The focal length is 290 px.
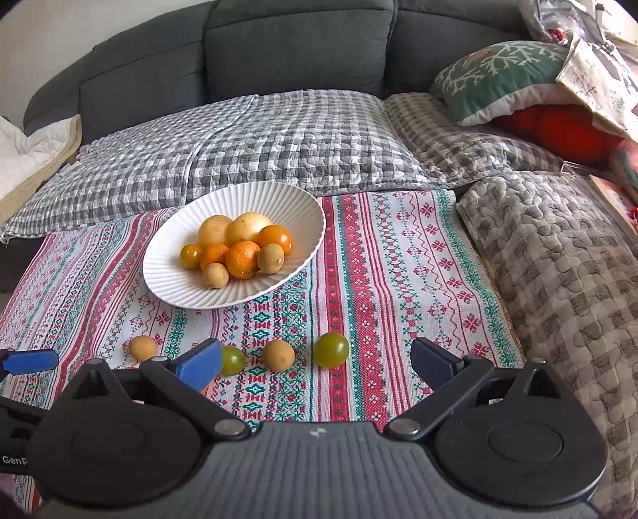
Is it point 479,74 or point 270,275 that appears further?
point 479,74

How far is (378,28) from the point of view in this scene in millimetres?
620

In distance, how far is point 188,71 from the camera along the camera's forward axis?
2.460 ft

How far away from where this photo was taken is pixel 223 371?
230 millimetres

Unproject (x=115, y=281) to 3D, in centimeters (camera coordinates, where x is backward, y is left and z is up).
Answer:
(-33.0, 26.7, -1.4)

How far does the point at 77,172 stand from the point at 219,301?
27.55 inches

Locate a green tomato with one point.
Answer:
(331, 349)

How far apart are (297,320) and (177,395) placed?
20.6 cm

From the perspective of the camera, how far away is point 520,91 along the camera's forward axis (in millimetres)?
328

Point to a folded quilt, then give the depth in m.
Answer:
[558, 248], 0.222 m

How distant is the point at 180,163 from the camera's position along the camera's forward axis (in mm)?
431

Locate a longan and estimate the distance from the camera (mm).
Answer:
(278,354), 231 mm

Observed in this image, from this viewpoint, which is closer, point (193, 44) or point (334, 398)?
point (334, 398)

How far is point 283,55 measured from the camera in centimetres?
68.7

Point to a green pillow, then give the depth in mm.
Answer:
(503, 80), 333 mm

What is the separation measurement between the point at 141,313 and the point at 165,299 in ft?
0.230

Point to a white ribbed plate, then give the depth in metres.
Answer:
(172, 276), 0.298 metres

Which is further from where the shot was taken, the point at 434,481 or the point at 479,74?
the point at 479,74

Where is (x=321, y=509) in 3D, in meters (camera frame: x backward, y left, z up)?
(-0.035, -0.001, -0.037)

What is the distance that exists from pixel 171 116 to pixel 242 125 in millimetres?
389

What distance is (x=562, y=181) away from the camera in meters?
0.294

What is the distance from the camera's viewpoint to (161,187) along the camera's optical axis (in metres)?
0.424
